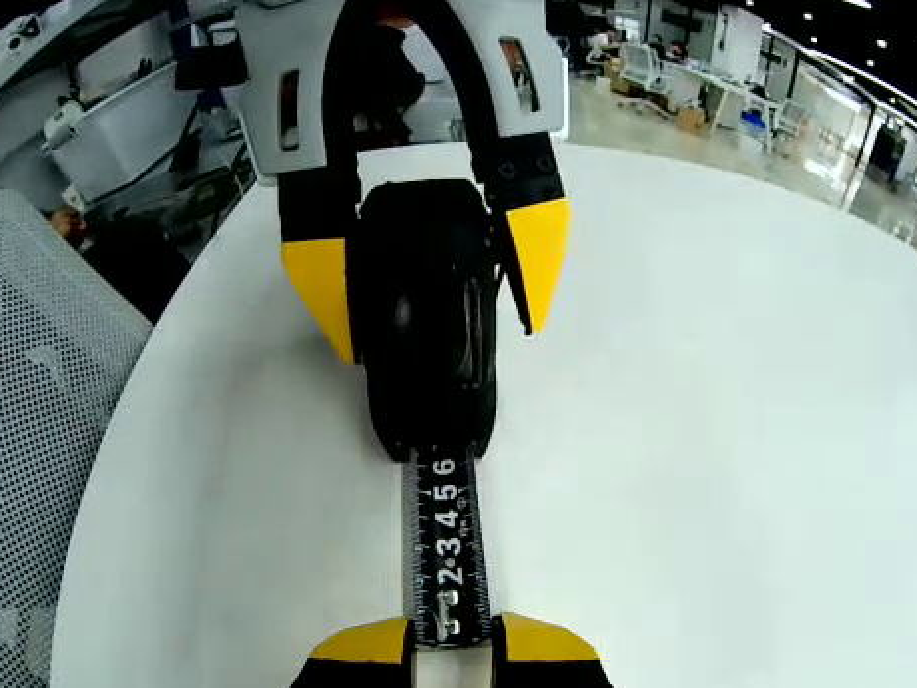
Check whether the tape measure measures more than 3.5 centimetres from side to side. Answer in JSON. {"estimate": false}
